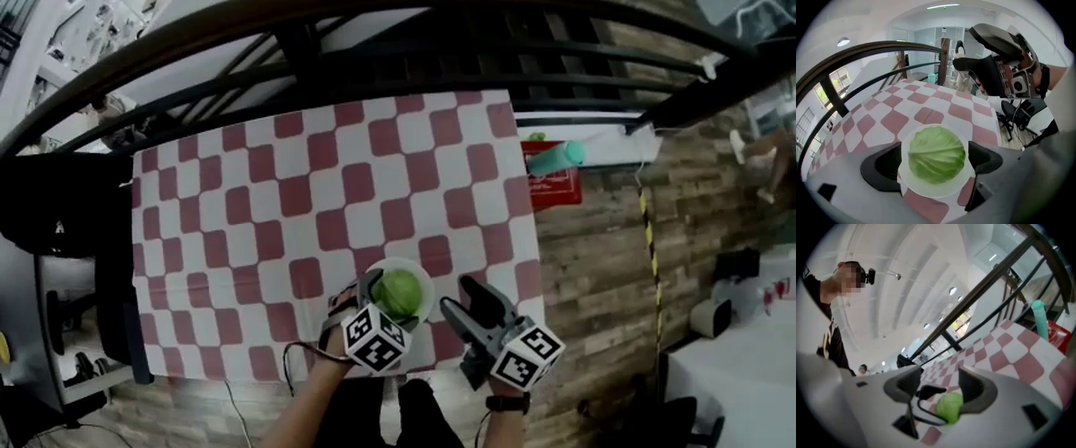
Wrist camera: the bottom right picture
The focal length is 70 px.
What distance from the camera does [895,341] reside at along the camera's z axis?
4.78m

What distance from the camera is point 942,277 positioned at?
3.67 meters

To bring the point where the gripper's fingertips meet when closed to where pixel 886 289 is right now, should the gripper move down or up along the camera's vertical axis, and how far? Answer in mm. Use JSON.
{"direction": "up", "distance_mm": 1879}

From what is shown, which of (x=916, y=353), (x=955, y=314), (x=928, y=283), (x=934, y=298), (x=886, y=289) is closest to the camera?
(x=955, y=314)

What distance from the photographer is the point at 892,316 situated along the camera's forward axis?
12.476 ft

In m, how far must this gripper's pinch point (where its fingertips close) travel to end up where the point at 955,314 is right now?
0.49

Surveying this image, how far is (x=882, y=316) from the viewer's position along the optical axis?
2.97 meters

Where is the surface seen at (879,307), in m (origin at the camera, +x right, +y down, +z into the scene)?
(-2.601, -1.213, 2.248)

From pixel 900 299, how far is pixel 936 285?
8.691 feet

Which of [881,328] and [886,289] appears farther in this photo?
[881,328]

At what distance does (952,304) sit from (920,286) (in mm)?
4783

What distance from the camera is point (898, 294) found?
2.91m

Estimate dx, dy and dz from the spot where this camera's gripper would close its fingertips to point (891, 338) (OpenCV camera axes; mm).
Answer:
(-3583, 287, 4471)

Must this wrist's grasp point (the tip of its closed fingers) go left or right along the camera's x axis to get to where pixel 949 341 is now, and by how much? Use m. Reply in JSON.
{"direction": "right", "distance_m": 0.124}

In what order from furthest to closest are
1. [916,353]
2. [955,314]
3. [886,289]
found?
[886,289], [916,353], [955,314]

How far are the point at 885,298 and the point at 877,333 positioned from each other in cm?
233.3

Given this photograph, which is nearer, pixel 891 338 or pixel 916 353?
pixel 916 353

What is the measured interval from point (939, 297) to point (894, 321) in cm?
447.3

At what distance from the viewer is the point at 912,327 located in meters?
6.19

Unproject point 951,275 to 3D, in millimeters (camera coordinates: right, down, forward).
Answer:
(1057, -4569, 3983)

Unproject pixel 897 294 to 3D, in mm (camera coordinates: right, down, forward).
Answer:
(-2060, -2102, 2820)

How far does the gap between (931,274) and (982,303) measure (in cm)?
346.9

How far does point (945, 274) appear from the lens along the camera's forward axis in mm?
3618

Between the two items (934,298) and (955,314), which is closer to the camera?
(955,314)

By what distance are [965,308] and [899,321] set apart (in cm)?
523.1

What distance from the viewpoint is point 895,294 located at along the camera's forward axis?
273.5 centimetres

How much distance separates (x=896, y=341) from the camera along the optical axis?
4.82 metres
